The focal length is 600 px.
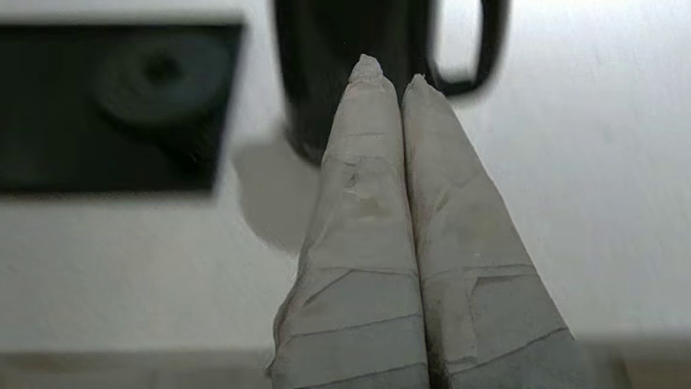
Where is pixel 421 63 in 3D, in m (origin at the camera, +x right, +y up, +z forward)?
(0.059, 0.101, 0.448)

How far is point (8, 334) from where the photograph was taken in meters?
0.456

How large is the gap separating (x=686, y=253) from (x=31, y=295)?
0.525 metres

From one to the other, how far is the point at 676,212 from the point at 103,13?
642mm

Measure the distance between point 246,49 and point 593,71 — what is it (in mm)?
368

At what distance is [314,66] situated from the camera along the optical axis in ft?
1.445

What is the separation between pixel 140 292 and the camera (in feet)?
1.551

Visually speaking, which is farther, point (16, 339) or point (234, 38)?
point (234, 38)

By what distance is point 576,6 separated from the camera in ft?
2.181

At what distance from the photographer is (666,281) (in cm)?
46.5

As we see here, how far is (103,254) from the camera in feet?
1.623

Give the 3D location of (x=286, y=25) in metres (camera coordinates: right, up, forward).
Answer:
(-0.043, 0.125, 0.427)

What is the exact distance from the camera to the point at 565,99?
579 millimetres

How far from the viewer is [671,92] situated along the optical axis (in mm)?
581

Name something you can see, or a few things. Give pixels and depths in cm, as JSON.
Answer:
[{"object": "kettle", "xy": [358, 1], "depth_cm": 38.6}]

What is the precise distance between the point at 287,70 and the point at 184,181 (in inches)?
5.69

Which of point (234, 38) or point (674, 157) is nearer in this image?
point (674, 157)

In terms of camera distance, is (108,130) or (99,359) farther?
(108,130)
